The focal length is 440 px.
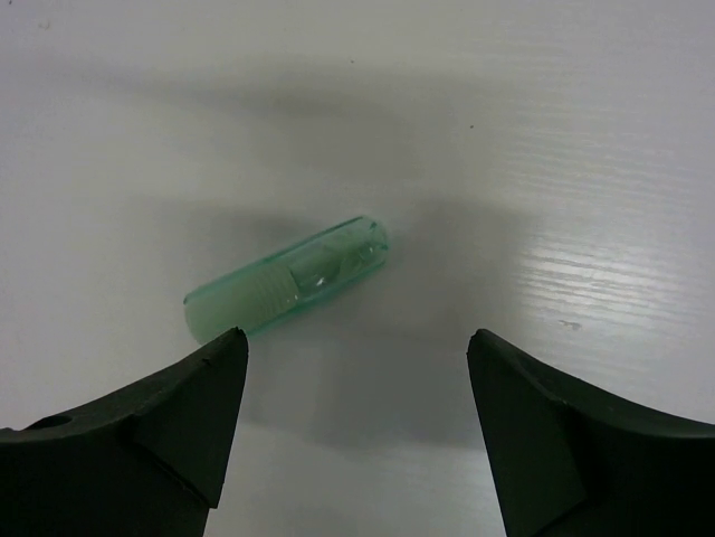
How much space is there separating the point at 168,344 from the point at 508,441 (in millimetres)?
146

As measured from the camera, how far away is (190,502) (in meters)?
0.10

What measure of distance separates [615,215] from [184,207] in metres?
0.17

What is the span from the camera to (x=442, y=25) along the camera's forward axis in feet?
0.51

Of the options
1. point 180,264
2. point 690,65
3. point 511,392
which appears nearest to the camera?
point 511,392

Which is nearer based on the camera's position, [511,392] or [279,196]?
[511,392]

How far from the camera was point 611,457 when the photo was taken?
65mm

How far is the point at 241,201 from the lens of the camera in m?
0.18

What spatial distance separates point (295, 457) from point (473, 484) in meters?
0.07

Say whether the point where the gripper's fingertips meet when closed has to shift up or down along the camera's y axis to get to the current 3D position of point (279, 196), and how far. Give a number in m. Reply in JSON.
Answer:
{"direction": "up", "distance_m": 0.052}

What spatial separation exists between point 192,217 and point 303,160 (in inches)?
2.06

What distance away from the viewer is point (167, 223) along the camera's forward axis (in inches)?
7.19

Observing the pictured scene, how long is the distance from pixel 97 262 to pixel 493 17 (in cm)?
18.6

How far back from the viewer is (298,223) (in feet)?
0.57

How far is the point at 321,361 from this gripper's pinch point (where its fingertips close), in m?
0.04

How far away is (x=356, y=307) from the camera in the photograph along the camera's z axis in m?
0.17

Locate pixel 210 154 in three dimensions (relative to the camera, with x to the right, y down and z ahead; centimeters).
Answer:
(-6.2, -4.8, 17.6)

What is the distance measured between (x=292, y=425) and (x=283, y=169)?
0.10 metres

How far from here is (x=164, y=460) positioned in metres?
0.09

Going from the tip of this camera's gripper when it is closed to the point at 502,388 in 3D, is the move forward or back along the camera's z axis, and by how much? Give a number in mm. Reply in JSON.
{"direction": "back", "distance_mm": 34}

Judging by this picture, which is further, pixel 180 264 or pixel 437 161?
pixel 180 264

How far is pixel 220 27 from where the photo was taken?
169 millimetres

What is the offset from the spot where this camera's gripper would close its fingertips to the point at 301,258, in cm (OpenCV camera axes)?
(-2.2, -2.7, 1.9)

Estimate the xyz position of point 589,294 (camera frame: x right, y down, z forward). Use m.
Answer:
(0.081, 0.008, 0.158)

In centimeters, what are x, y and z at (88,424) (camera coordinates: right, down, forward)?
(-4.6, 2.5, 7.2)

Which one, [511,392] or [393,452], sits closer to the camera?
[511,392]

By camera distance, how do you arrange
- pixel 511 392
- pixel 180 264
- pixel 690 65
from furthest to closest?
1. pixel 180 264
2. pixel 690 65
3. pixel 511 392
